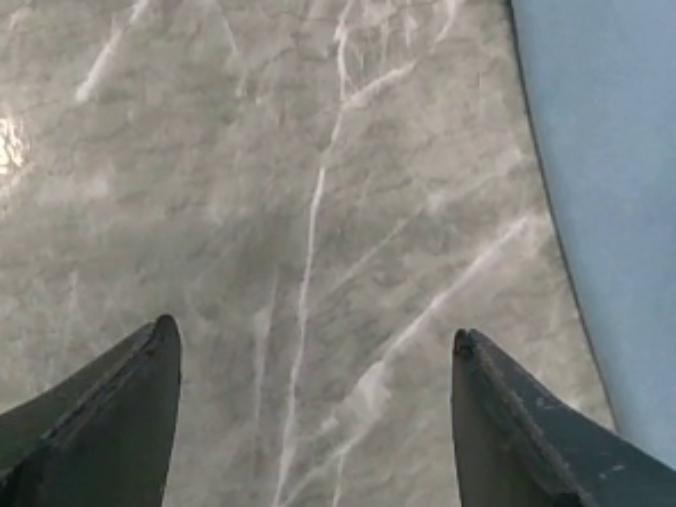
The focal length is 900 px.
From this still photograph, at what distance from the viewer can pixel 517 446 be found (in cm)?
9.5

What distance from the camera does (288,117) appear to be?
0.935ft

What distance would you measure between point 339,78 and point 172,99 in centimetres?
5.5

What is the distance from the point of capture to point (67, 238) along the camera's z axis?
263mm

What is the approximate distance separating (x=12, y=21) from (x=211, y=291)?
0.321 feet

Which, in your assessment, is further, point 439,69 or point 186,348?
point 439,69

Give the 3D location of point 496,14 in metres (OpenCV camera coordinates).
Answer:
(0.055, -0.083, 0.309)

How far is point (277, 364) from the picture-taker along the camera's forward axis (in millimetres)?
287

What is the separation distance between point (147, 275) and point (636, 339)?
17.8 cm

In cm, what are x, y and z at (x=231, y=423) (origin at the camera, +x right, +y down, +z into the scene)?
(-3.3, 5.3, 28.2)

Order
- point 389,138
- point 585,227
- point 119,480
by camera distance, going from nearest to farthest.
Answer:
1. point 119,480
2. point 389,138
3. point 585,227

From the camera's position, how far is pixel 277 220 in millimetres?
285

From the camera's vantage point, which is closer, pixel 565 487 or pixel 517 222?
pixel 565 487

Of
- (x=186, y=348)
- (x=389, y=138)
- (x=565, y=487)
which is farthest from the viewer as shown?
(x=389, y=138)

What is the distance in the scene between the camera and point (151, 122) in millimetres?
271

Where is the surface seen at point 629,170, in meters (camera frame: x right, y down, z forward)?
(0.105, -0.030, 0.321)

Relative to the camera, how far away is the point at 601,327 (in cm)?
32.3

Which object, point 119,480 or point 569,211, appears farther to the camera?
point 569,211

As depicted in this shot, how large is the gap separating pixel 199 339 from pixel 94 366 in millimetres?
157

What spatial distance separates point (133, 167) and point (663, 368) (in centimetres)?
20.5

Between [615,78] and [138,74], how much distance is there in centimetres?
16.6

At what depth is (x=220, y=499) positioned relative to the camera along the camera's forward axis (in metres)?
0.28

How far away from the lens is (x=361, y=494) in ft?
0.98
